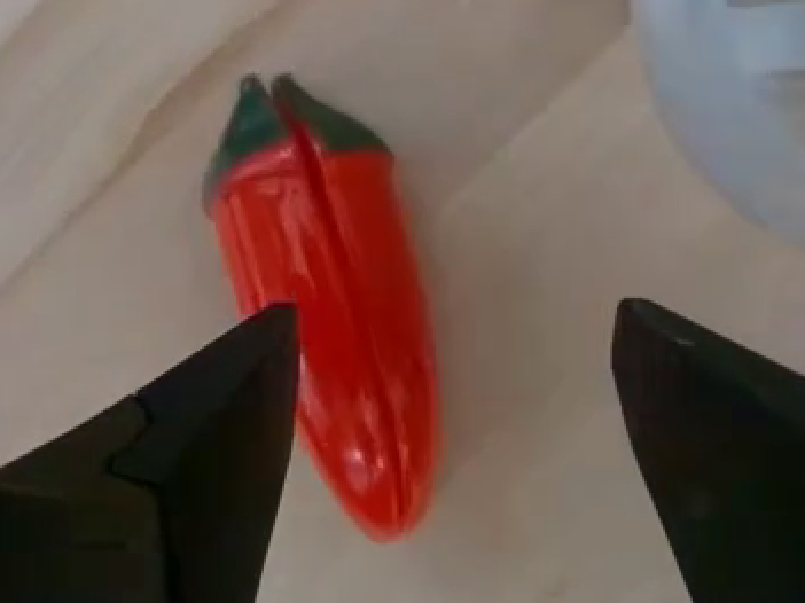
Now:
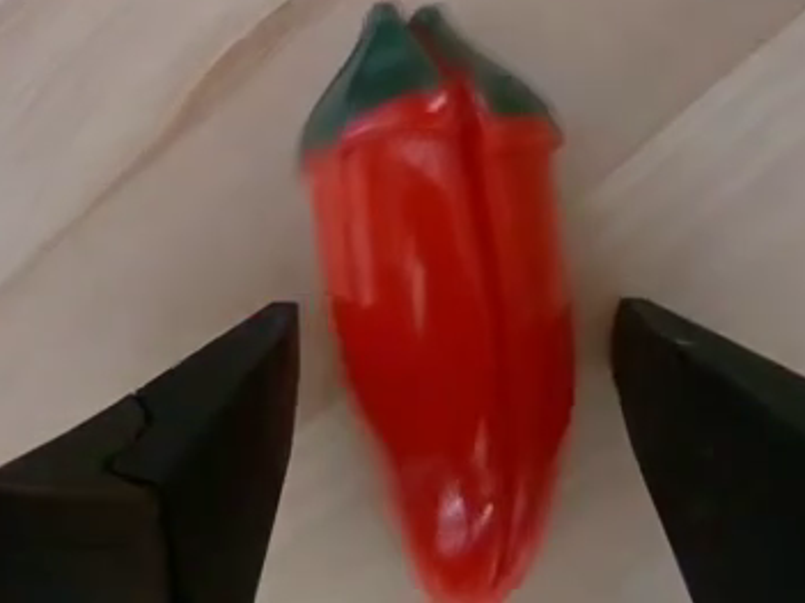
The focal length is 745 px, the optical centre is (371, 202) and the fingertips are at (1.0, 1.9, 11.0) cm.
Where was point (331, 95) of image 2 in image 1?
[218, 149]
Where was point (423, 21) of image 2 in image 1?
[277, 88]
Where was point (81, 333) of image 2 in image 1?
[62, 332]
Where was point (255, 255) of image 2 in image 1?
[189, 263]
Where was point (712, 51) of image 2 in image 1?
[533, 87]
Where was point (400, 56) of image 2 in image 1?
[259, 117]
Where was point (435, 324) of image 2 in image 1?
[306, 305]
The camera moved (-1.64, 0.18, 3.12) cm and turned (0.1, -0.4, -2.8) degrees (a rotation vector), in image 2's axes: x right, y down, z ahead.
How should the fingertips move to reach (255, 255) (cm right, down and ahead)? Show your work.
Same point in image 1: (189, 263)
Lens distortion: small
With the camera's turn undone = (189, 263) rotated by (-0.1, 0.4, 2.8) degrees = (192, 255)
Disparity in x = 192 - 255 = -63 px
Pixels from centre = 192 - 371 = -179 px
Depth = (focal length * move right - pixels from centre * move ahead) / disparity = (745 * (-1.64) - (-179) * 3.12) / (-63) = (-1221.8 - (-558.48)) / (-63) = -663.32 / (-63) = 10.5 cm
Right of the camera = (x - centre x) * depth / focal length = (255 - 371) * 10.5 / 745 = -1.6 cm
Down from the camera = (y - centre y) * depth / focal length = (255 - 202) * 10.5 / 745 = 0.7 cm
From the fingertips = (right, down, depth) - fingertips = (-1.6, 0.7, 10.5) - (1.0, 1.9, 11.0) = (-2.6, -1.2, -0.5) cm
Between the fingers? maybe
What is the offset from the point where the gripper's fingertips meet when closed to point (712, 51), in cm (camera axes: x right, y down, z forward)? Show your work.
Same point in image 1: (533, 87)
Lens distortion: small
With the camera's turn undone = (533, 87) rotated by (-0.1, 0.4, 2.8) degrees = (544, 96)
Disparity in x = 544 - 712 = -168 px
Pixels from centre = 544 - 371 = 173 px
Depth = (focal length * move right - pixels from centre * move ahead) / disparity = (745 * (-1.64) - 173 * 3.12) / (-168) = (-1221.8 - 539.76) / (-168) = -1761.56 / (-168) = 10.5 cm
Right of the camera = (x - centre x) * depth / focal length = (712 - 371) * 10.5 / 745 = 4.8 cm
Down from the camera = (y - centre y) * depth / focal length = (51 - 202) * 10.5 / 745 = -2.1 cm
From the fingertips = (right, down, depth) - fingertips = (4.8, -2.1, 10.5) - (1.0, 1.9, 11.0) = (3.8, -4.0, -0.5) cm
Between the fingers? no
